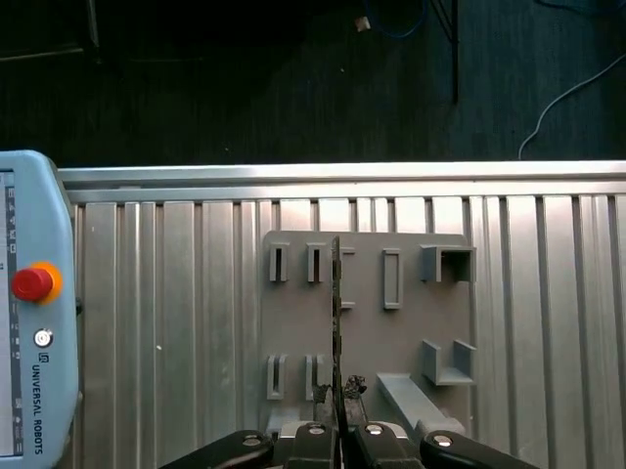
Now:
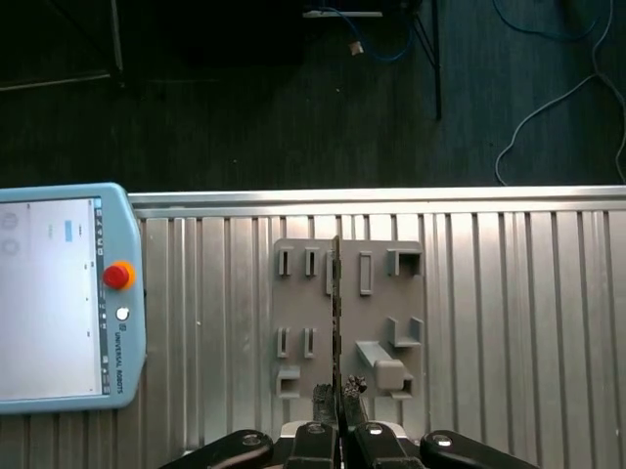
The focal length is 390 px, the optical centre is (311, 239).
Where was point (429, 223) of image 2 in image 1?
[478, 209]
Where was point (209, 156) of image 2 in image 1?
[198, 144]
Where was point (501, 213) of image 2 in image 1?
[575, 196]
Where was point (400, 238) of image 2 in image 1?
[438, 231]
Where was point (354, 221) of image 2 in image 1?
[374, 206]
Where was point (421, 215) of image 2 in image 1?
[466, 198]
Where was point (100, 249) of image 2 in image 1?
[12, 245]
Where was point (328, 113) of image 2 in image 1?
[331, 96]
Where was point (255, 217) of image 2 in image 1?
[237, 201]
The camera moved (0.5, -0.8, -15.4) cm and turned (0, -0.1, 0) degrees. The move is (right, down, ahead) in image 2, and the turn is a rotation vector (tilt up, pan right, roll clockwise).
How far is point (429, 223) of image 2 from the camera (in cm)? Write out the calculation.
Match in image 1: (478, 209)
Lens distortion: small
Corrected for the turn = (478, 209) rotated by (0, 0.1, 0) degrees = (479, 209)
Shift in x = 479 - 429 = 50 px
Pixels from centre = 479 - 311 = 168 px
Depth = (focal length * move right - pixels from centre * move ahead) / shift = (390 * 0.5 - 168 * (-15.4)) / 50 = (195 - (-2587.2)) / 50 = 2782.2 / 50 = 55.6 cm
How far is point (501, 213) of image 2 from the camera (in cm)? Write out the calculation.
Match in image 1: (575, 196)
Lens distortion: small
Corrected for the turn = (575, 196) rotated by (0, 0.1, 0) degrees = (576, 196)
Shift in x = 576 - 501 = 75 px
Pixels from centre = 576 - 311 = 265 px
Depth = (focal length * move right - pixels from centre * move ahead) / shift = (390 * 0.5 - 265 * (-15.4)) / 75 = (195 - (-4081)) / 75 = 4276 / 75 = 57.0 cm
